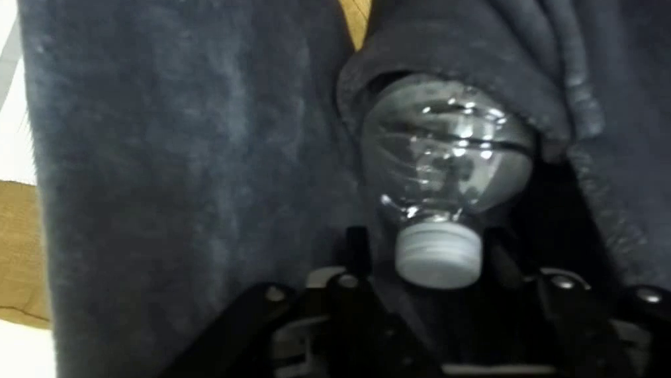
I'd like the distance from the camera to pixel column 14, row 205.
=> approximately 31.2 in
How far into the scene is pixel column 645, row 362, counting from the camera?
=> approximately 4.6 in
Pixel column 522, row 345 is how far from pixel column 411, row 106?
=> approximately 3.0 in
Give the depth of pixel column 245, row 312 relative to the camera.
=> approximately 4.3 in
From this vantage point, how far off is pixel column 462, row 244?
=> approximately 5.6 in
